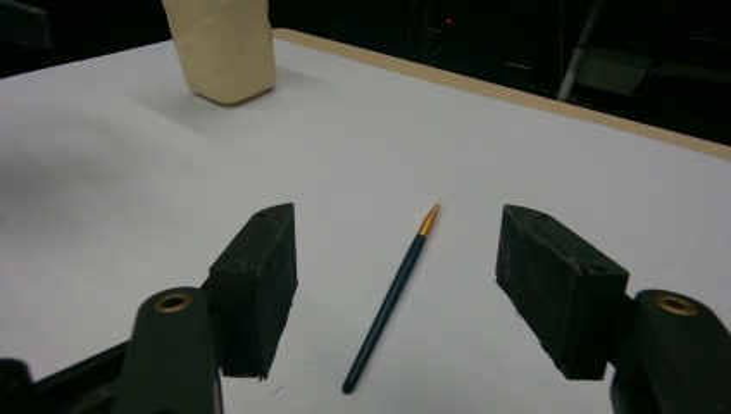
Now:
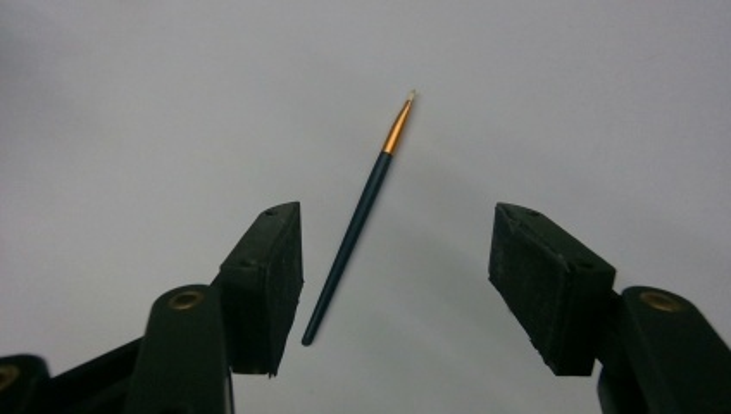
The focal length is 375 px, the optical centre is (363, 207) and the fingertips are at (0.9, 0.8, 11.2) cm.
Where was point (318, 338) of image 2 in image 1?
[358, 388]
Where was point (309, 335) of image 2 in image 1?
[349, 385]
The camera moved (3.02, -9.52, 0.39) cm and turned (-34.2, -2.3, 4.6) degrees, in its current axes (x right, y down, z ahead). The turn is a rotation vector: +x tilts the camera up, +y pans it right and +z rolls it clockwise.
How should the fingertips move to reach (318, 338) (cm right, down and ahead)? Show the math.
Match in image 1: (358, 388)
Lens distortion: small
Corrected for the turn = (358, 388) rotated by (34.2, 2.3, -4.6) degrees = (378, 151)
Disparity in y = 151 - 338 = -187 px
Pixels from centre = 151 - 207 = -56 px
Depth = (focal length * move down - pixels from centre * move ahead) / disparity = (375 * (-9.52) - (-56) * 0.39) / (-187) = (-3570 - (-21.84)) / (-187) = -3548.16 / (-187) = 19.0 cm
Right of the camera = (x - centre x) * depth / focal length = (318 - 363) * 19.0 / 375 = -2.3 cm
Down from the camera = (y - centre y) * depth / focal length = (338 - 207) * 19.0 / 375 = 6.6 cm
From the fingertips = (right, down, depth) - fingertips = (-2.3, 6.6, 19.0) - (0.9, 0.8, 11.2) = (-3.2, 5.8, 7.8) cm
If I closed now, would that point be between the fingertips? no
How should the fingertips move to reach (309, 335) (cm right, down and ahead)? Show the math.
Match in image 1: (349, 385)
Lens distortion: small
Corrected for the turn = (349, 385) rotated by (34.2, 2.3, -4.6) degrees = (369, 149)
Disparity in y = 149 - 335 = -186 px
Pixels from centre = 149 - 207 = -58 px
Depth = (focal length * move down - pixels from centre * move ahead) / disparity = (375 * (-9.52) - (-58) * 0.39) / (-186) = (-3570 - (-22.62)) / (-186) = -3547.38 / (-186) = 19.1 cm
Right of the camera = (x - centre x) * depth / focal length = (309 - 363) * 19.1 / 375 = -2.8 cm
Down from the camera = (y - centre y) * depth / focal length = (335 - 207) * 19.1 / 375 = 6.5 cm
From the fingertips = (right, down, depth) - fingertips = (-2.8, 6.5, 19.1) - (0.9, 0.8, 11.2) = (-3.7, 5.7, 7.9) cm
If I closed now, would that point be between the fingertips? no
